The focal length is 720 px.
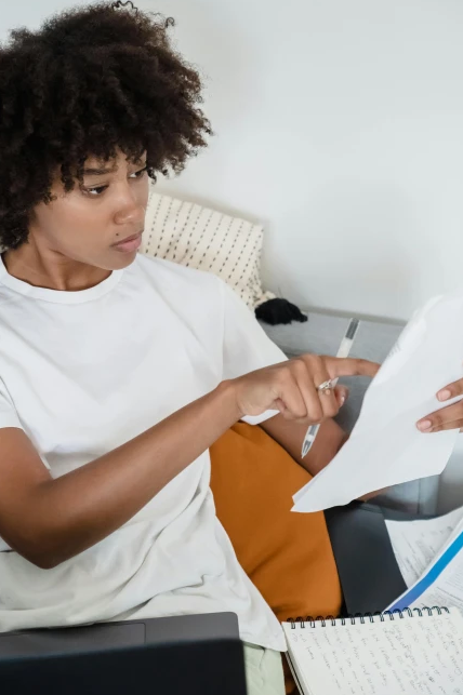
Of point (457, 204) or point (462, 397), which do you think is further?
point (457, 204)

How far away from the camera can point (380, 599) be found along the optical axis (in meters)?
1.15

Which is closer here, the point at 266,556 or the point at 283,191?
the point at 266,556

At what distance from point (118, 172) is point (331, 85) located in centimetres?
60

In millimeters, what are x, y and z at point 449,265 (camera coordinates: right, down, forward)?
(438, -165, 1440)

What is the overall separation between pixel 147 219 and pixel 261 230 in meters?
0.24

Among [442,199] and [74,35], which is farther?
[442,199]

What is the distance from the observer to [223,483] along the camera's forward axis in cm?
126

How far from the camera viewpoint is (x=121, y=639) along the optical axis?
486 millimetres

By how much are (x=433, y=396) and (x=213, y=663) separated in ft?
1.62

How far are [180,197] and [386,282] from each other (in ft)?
1.63

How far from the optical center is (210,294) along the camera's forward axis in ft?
3.77

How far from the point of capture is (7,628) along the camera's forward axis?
34.3 inches

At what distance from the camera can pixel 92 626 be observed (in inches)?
23.2

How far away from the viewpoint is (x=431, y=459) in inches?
36.0

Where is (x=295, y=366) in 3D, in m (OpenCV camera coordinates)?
(0.07, 0.02, 0.83)

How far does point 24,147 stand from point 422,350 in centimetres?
58

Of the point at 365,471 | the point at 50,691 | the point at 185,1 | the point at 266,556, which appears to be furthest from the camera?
the point at 185,1

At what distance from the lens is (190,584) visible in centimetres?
96

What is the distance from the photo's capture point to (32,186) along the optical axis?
96cm

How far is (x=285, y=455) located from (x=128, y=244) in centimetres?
51

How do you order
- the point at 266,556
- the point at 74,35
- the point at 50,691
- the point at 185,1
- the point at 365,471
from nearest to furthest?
the point at 50,691 < the point at 365,471 < the point at 74,35 < the point at 266,556 < the point at 185,1

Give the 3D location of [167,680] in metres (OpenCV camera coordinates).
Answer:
(-0.04, 0.21, 0.47)
